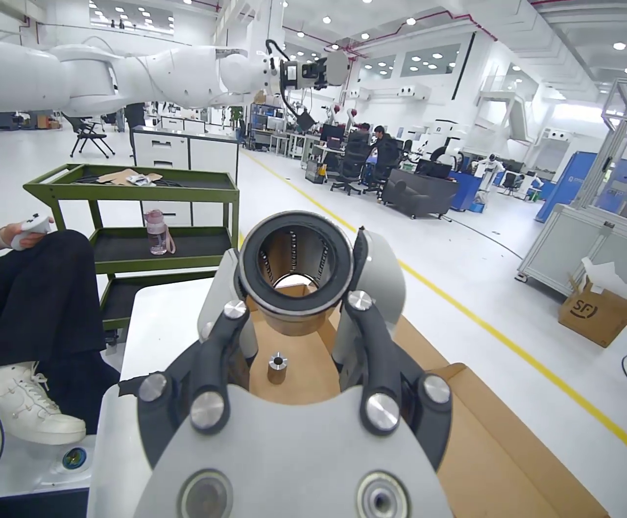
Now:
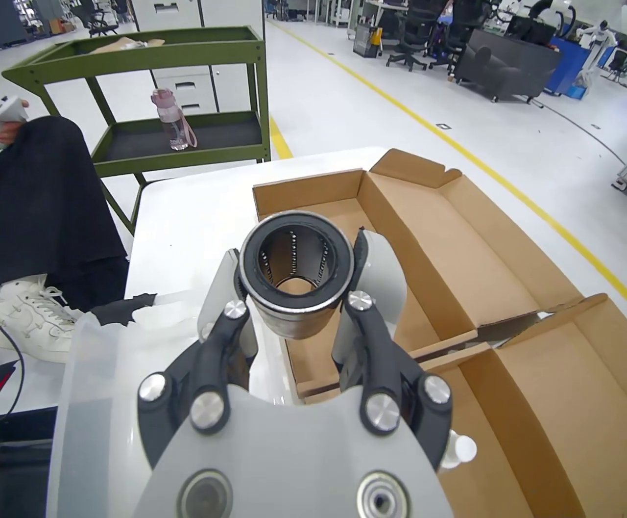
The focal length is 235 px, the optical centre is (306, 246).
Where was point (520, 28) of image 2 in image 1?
[425, 168]
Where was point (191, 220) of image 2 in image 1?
[177, 319]
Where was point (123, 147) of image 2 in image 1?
[105, 249]
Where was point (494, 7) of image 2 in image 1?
[405, 153]
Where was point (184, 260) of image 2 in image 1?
[172, 350]
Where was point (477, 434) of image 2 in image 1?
hidden
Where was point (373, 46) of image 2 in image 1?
[320, 176]
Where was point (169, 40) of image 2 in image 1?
[164, 176]
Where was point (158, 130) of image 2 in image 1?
[140, 236]
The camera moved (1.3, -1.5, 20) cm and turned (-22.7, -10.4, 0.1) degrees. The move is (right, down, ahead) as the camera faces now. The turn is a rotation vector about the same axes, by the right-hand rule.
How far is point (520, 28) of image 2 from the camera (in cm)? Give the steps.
In image 1: (425, 168)
Lens distortion: too large to triangulate
Depth by eye: about 212.1 cm
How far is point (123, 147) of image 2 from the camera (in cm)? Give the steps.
In image 1: (105, 249)
Lens distortion: too large to triangulate
Depth by eye: about 92.3 cm
